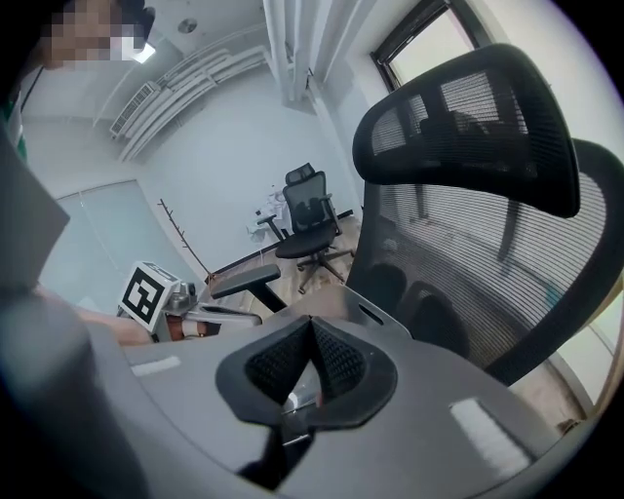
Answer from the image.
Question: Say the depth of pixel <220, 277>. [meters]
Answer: 2.430 meters.

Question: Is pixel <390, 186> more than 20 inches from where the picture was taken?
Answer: No.

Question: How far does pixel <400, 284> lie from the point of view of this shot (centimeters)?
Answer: 28.2 centimeters.

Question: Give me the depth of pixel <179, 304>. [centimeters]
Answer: 14.6 centimeters.

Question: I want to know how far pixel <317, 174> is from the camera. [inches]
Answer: 57.1 inches.

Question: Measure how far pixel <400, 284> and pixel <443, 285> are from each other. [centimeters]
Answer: 9.7 centimeters.

